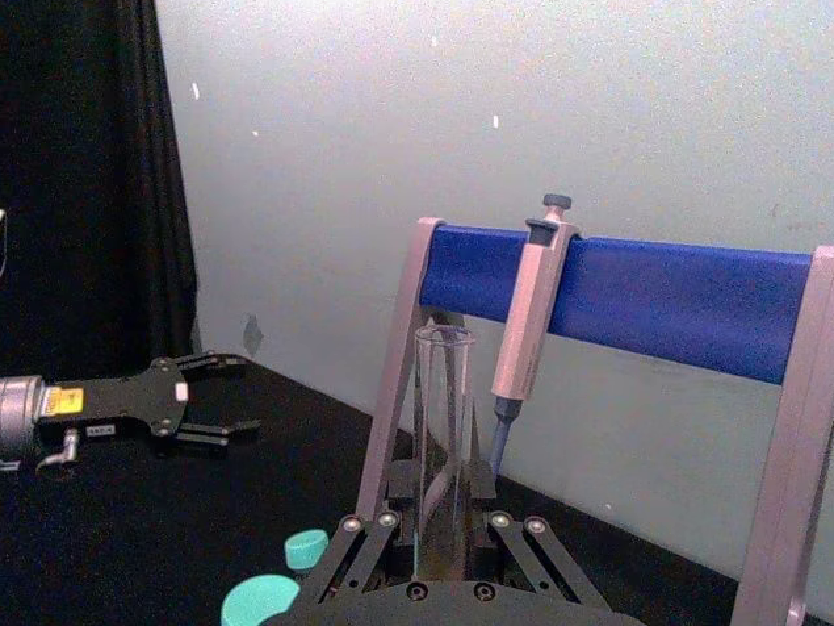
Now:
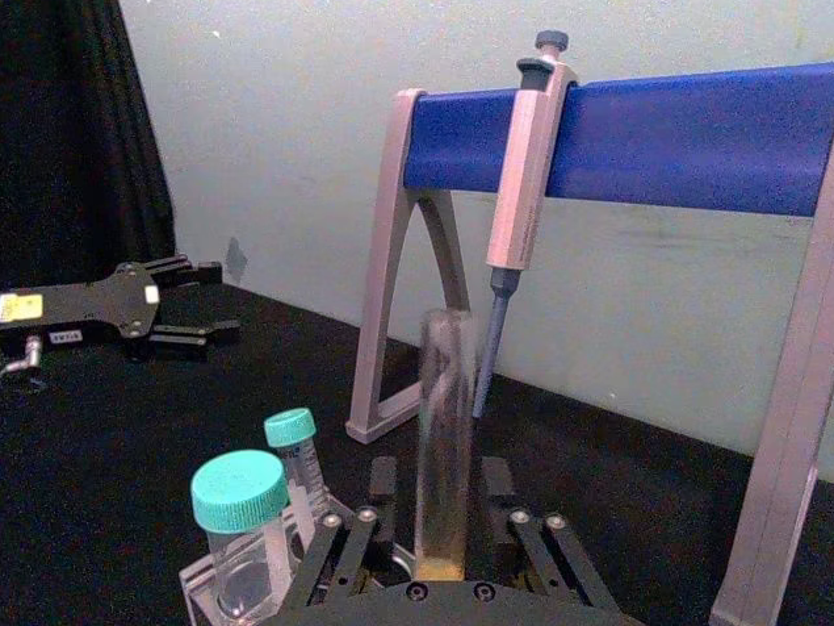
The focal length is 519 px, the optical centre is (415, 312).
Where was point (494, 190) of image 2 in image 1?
[502, 322]
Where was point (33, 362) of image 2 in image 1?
[70, 456]
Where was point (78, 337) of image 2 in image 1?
[111, 431]
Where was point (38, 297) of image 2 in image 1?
[79, 392]
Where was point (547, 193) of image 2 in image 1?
[549, 330]
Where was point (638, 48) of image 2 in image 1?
[635, 195]
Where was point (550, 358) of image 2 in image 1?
[550, 464]
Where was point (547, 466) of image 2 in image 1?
hidden
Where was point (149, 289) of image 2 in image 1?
[179, 387]
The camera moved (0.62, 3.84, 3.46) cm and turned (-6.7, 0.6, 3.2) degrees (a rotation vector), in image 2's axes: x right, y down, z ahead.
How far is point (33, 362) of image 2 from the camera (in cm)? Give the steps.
Match in image 1: (70, 456)
Lens distortion: small
Without the rotation = (70, 456) rotated by (6.7, -0.6, -3.2) degrees = (78, 412)
Disparity in y = 412 - 362 = 50 px
Pixels from centre = 412 - 312 = 100 px
Depth = (focal length * move down - pixels from centre * move ahead) / disparity = (519 * 3.84 - 100 * 3.46) / 50 = (1992.96 - 346) / 50 = 1646.96 / 50 = 32.9 cm
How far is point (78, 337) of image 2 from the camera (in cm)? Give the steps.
Match in image 1: (111, 431)
Lens distortion: small
Without the rotation = (111, 431) rotated by (6.7, -0.6, -3.2) degrees = (116, 386)
Disparity in y = 386 - 337 = 49 px
Pixels from centre = 386 - 312 = 74 px
Depth = (focal length * move down - pixels from centre * move ahead) / disparity = (519 * 3.84 - 74 * 3.46) / 49 = (1992.96 - 256.04) / 49 = 1736.92 / 49 = 35.4 cm
